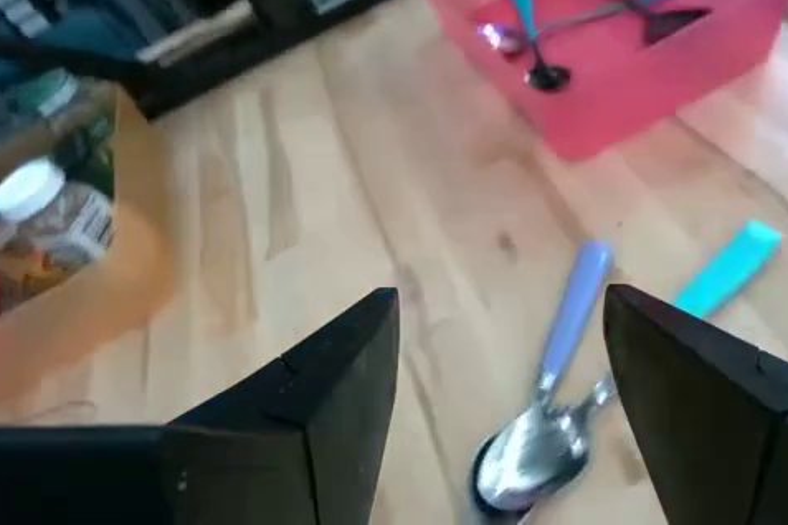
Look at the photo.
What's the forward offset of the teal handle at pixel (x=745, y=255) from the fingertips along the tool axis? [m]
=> 0.166 m
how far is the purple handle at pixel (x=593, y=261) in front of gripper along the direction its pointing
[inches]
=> 7.4 in
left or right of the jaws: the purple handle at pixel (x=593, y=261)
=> right
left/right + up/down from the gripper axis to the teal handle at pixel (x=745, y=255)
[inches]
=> right 5.4 in, down 2.3 in
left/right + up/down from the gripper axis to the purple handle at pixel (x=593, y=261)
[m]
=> right 0.061 m, down 0.072 m
